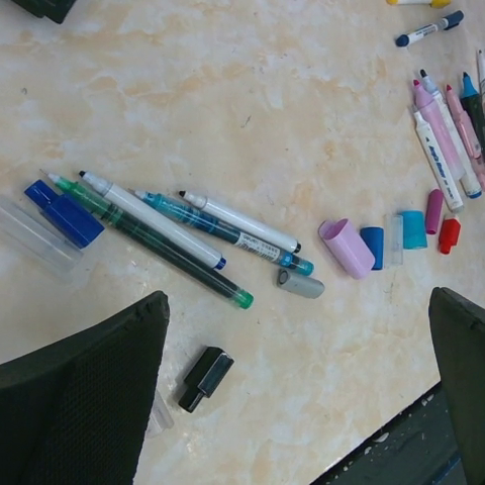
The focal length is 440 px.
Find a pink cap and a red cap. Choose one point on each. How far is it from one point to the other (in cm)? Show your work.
Pink cap: at (435, 196), depth ≈ 39.8 cm
Red cap: at (451, 227), depth ≈ 40.4 cm
Difference across the image ≈ 3.2 cm
Depth difference = 40.4 − 39.8 = 0.6 cm
Total distance = √(difference across the image² + depth difference²) = √(3.2² + 0.6²) = 3.3 cm
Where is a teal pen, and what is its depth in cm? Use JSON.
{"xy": [177, 211], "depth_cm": 22.6}
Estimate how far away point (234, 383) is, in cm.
24.5
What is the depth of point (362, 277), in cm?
30.8
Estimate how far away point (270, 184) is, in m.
0.28
